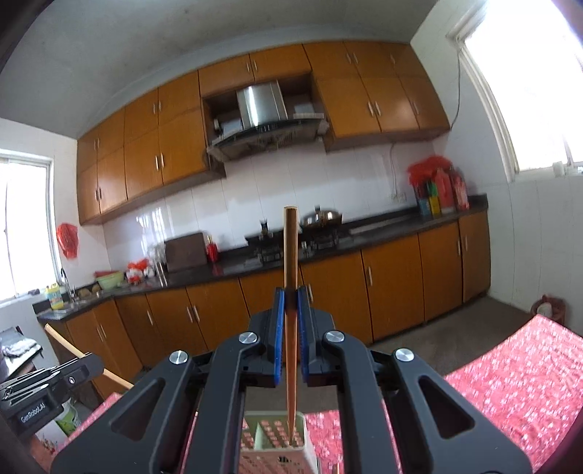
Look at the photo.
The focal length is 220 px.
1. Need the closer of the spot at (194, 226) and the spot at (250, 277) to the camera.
The spot at (250, 277), I think.
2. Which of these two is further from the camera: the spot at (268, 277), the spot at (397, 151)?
The spot at (397, 151) is the farther one.
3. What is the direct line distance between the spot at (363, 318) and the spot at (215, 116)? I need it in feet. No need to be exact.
About 7 feet apart.
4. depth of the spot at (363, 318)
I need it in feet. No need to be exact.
Approximately 4 feet.
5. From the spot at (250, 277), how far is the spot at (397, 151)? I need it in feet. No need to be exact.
It's about 5 feet.
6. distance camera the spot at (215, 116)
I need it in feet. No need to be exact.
It's about 6 feet away.
